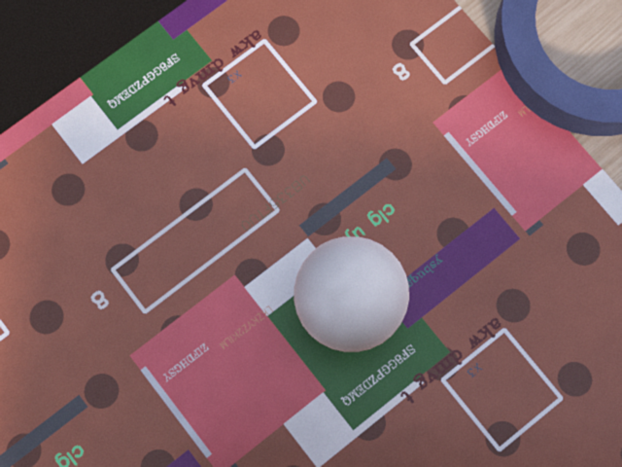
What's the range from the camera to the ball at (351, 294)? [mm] 509mm
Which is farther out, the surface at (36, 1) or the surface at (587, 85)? the surface at (36, 1)
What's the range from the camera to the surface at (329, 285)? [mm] 511mm
